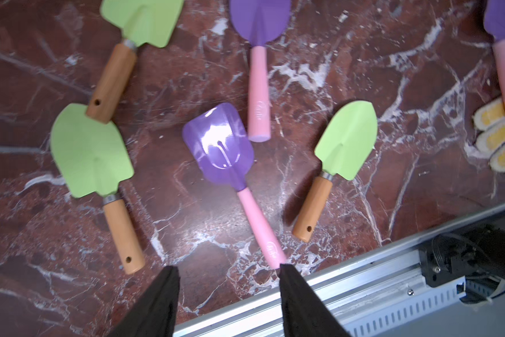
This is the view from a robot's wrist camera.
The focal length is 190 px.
<question>In a frame centered on the purple shovel at pixel column 215, row 134 with image x pointing right, is the x coordinate of the pointed green shovel at pixel column 347, row 141 negative or positive?
(A) positive
(B) negative</question>
<answer>(A) positive</answer>
<question>To push the pointed green shovel at pixel column 347, row 141 closer to the purple shovel at pixel column 215, row 134, which way in the camera image should the gripper shove it, right or left?
(A) right
(B) left</question>
<answer>(B) left</answer>
